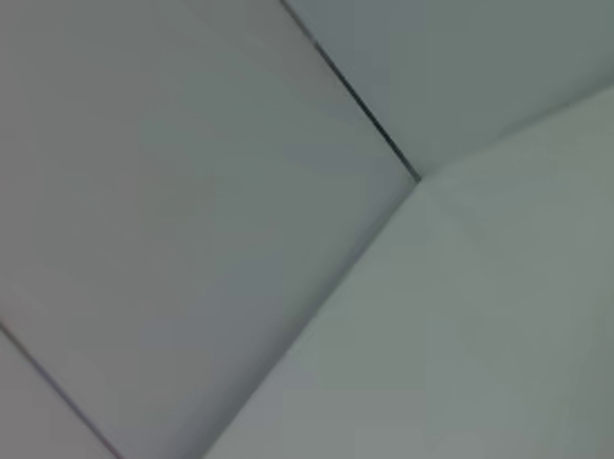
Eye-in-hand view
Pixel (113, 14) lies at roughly 107 cm from the camera.
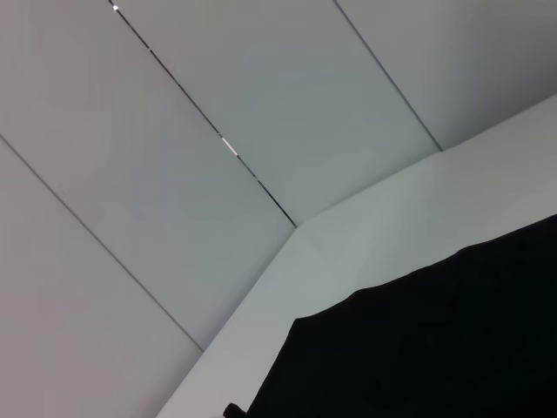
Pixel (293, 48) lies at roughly 103 cm from the camera.
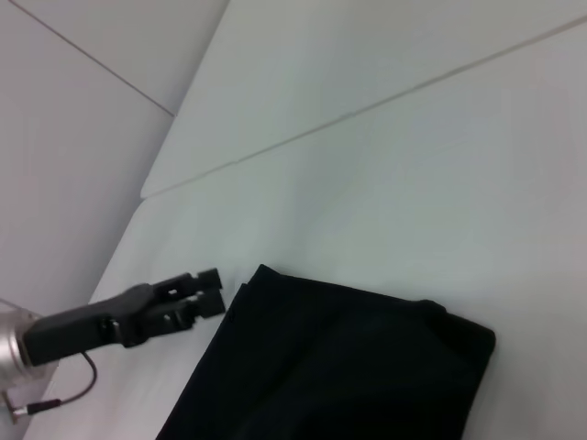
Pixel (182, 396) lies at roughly 45 cm from the camera.
